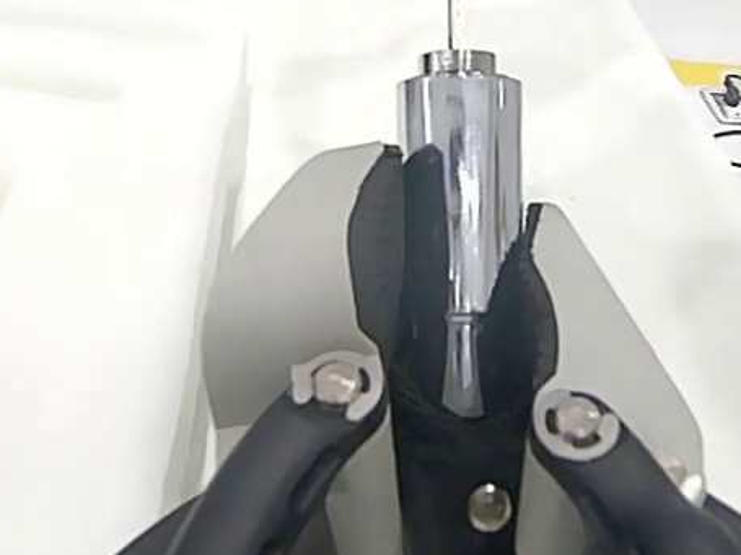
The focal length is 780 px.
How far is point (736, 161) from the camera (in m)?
1.498
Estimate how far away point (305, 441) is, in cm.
8.4
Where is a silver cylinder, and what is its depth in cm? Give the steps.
Position in the image: (460, 109)
Endpoints: (459, 50), (465, 413)
Span in pixels = √((465 − 459)² + (413 − 50)²) = 363 px
Physical span ≈ 5.2 cm
Depth = focal length × physical span / span in pixels = 780 × 5.2 / 363 = 11.2 cm
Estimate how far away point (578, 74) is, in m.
0.505
